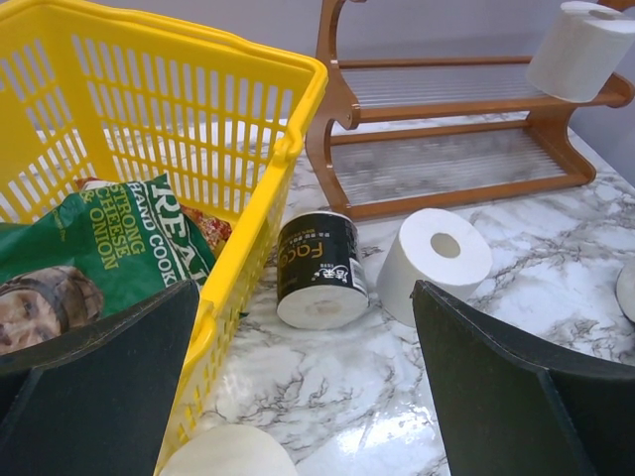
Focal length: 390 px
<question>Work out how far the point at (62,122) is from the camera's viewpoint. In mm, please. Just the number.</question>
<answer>454</answer>
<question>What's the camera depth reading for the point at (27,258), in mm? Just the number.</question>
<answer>299</answer>
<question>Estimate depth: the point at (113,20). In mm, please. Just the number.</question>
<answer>391</answer>
